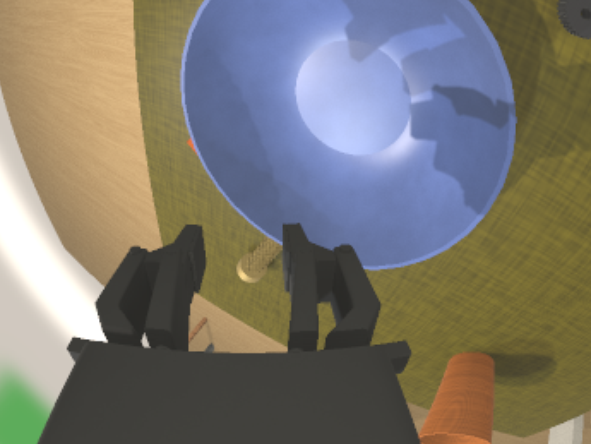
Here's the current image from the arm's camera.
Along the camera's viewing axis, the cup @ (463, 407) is 23.7 cm out.
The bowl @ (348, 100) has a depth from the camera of 18.8 cm.
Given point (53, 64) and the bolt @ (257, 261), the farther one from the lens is point (53, 64).
